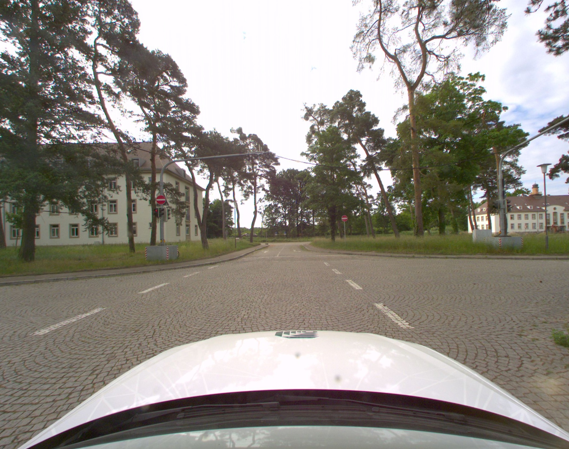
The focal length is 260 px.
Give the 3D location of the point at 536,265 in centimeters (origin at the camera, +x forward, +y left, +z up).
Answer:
(1059, -1076, -173)

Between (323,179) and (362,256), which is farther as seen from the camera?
(323,179)

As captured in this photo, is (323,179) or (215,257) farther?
(323,179)

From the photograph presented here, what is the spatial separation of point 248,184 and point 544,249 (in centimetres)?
4520

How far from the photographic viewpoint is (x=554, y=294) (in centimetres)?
581

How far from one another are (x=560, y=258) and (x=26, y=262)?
1113 inches

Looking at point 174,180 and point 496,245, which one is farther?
point 174,180

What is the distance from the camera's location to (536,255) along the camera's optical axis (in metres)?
14.6

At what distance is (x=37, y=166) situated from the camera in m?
14.9

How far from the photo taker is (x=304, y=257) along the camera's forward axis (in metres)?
18.1

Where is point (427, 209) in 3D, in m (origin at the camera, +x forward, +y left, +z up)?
(27.44, -15.49, 1.59)

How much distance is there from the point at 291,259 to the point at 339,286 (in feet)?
29.0

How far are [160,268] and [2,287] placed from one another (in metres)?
5.47

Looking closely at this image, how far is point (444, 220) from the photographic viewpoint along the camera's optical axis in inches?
1121

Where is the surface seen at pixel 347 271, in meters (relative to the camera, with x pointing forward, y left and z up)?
(10.37, -2.59, -1.90)

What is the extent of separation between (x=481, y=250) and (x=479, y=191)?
55557 millimetres

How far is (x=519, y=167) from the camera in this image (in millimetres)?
44072

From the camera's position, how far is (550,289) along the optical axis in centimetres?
626

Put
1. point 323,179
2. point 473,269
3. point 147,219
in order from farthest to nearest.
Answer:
point 147,219
point 323,179
point 473,269

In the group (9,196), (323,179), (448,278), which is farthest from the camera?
(323,179)

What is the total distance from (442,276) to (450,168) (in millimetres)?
20695

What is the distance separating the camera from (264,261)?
1534 centimetres

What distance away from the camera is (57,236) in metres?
40.4
